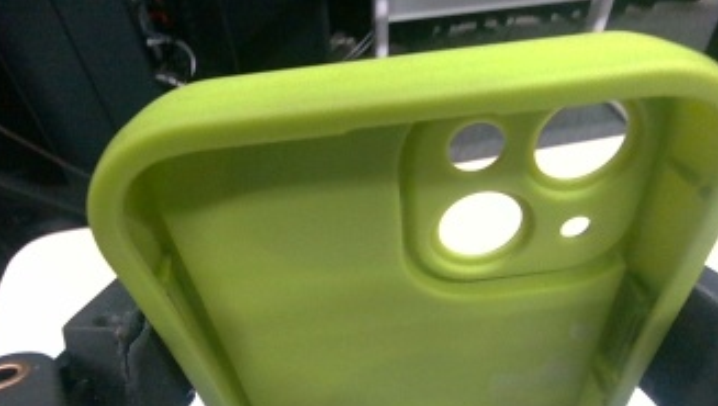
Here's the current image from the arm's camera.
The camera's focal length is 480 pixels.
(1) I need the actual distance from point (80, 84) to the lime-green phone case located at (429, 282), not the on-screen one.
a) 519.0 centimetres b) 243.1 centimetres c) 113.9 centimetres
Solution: c)
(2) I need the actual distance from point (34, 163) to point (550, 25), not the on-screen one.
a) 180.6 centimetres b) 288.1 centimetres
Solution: a)
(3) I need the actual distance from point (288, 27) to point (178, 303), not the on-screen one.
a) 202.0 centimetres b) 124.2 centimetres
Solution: b)
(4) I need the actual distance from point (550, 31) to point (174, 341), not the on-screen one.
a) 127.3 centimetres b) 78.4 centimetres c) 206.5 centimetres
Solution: c)
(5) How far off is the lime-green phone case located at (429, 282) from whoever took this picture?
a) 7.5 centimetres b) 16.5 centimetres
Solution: a)
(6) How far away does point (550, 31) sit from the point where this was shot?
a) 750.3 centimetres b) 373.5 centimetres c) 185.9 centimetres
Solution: c)
